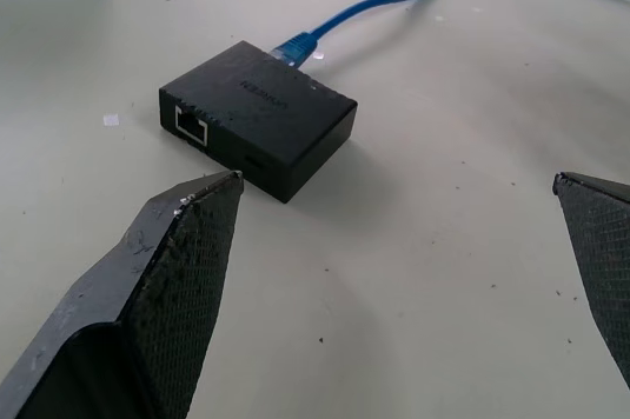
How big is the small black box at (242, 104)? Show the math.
Physical size ≈ 5.8 cm
Endpoints: (190, 72), (327, 157)
Size in pixels = √((327 - 190)² + (157 - 72)²) = 161 px
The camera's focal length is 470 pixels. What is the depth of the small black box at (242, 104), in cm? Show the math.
Depth = focal length · physical size / size in pixels = 470 · 5.8 / 161 = 16.9 cm
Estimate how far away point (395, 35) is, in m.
0.254
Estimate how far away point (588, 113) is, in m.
0.242
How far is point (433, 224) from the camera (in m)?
0.167
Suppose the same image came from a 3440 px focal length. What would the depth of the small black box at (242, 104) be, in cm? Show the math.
Depth = focal length · physical size / size in pixels = 3440 · 5.8 / 161 = 123.9 cm
